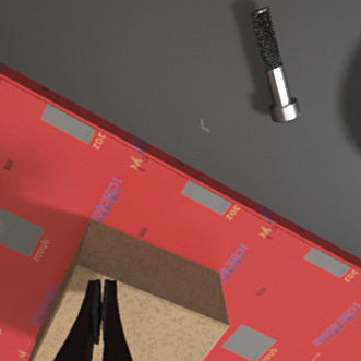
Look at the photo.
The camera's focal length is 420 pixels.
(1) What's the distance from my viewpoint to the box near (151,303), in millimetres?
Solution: 136 millimetres
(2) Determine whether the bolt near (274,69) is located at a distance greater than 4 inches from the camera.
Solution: yes
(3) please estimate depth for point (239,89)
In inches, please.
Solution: 6.0 inches
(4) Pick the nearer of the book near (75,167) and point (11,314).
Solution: the book near (75,167)
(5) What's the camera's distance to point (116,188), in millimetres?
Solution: 153 millimetres
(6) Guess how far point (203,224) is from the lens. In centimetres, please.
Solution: 16.0 centimetres
